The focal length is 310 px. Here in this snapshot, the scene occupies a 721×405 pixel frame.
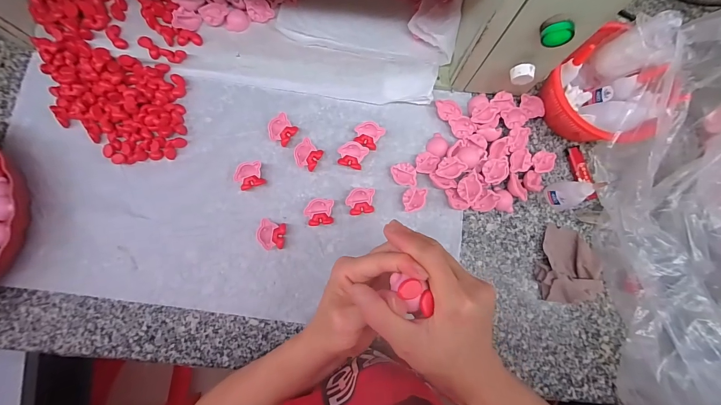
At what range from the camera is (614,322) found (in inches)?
15.70

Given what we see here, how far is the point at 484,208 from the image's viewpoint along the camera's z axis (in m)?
0.41

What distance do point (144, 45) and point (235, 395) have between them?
433 mm

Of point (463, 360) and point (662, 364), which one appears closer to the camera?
point (463, 360)

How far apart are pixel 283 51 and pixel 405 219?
0.909 feet

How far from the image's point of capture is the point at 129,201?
39.3cm

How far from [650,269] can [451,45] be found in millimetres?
353

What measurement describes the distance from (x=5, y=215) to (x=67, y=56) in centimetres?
20.8

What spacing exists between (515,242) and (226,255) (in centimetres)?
37.2

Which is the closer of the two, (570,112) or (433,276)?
(433,276)

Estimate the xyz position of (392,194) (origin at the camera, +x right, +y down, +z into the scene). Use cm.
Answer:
(4.2, -1.0, 41.4)

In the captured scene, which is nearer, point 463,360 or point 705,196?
point 463,360

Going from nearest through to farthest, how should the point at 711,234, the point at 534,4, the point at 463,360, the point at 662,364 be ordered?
the point at 463,360 < the point at 534,4 < the point at 662,364 < the point at 711,234

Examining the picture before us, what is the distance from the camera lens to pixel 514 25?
307mm

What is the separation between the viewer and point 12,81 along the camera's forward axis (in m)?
0.41

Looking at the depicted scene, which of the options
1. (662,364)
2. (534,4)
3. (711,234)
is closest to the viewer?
(534,4)

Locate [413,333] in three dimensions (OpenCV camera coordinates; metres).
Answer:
(0.036, 0.088, 0.210)

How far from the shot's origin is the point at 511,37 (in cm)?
32.5

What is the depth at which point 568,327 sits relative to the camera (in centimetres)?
39.9

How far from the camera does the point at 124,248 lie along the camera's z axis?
386 mm

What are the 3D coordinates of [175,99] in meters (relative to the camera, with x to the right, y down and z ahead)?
(-0.245, -0.136, 0.413)

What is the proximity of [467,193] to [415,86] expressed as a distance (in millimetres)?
160

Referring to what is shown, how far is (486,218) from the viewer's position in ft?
1.36
